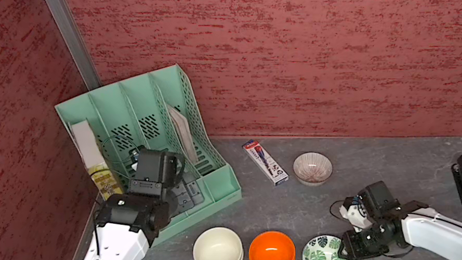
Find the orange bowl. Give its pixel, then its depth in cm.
(271, 255), 92.8 cm
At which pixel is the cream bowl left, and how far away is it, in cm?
(219, 251), 92.7 cm
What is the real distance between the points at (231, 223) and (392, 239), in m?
0.470
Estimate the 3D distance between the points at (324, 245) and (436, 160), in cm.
49.7
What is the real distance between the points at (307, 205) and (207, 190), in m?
0.286
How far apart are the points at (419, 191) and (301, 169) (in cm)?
35.3
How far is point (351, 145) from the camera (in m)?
1.223
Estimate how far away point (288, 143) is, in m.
1.221
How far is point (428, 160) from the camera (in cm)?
118.5
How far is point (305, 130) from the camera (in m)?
1.249
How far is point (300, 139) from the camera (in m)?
1.239
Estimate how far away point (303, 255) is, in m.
0.913
